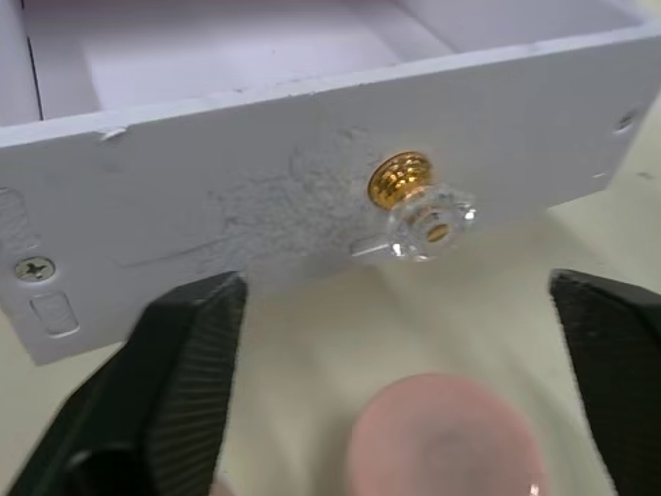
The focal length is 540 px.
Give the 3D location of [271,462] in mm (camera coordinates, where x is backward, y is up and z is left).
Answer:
(-153, -61, 17)

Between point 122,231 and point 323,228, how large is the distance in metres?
0.04

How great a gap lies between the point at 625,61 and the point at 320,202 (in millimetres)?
81

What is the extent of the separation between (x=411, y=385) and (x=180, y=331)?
0.10m

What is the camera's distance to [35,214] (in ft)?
0.29

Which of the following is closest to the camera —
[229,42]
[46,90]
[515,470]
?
[515,470]

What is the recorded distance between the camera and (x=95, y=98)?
0.17 metres

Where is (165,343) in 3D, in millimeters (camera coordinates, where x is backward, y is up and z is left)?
(-70, -12, 21)

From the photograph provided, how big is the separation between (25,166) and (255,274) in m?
0.05

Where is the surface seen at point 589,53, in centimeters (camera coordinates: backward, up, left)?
(-11.6, 4.4, -5.9)

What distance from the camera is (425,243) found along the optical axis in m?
0.12

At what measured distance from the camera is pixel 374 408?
15.6cm

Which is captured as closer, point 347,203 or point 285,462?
point 347,203

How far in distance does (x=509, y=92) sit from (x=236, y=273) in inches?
2.69

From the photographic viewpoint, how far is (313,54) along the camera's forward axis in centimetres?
19.2

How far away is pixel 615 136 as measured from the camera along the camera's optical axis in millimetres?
143

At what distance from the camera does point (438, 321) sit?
0.19m

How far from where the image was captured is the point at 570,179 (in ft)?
0.49

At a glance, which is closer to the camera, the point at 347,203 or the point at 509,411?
the point at 347,203

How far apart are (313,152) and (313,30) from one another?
119mm

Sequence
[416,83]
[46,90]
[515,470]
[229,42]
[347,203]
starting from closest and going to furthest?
[416,83]
[347,203]
[515,470]
[46,90]
[229,42]

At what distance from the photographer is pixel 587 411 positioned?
0.293ft

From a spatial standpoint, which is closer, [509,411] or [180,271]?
[180,271]
